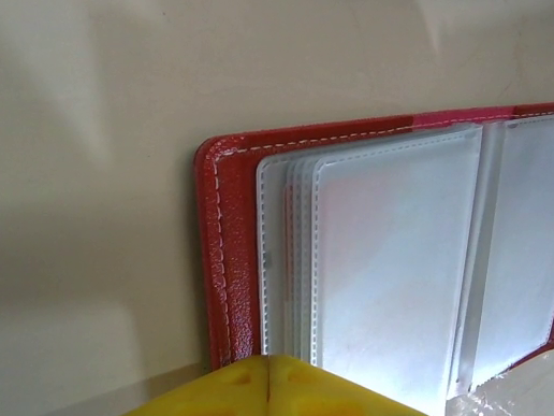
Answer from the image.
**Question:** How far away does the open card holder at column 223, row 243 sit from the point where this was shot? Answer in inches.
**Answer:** 3.2 inches

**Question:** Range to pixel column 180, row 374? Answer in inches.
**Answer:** 3.6 inches

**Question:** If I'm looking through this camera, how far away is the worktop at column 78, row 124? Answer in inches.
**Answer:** 2.7 inches

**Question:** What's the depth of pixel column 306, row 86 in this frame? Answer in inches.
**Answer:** 3.6 inches

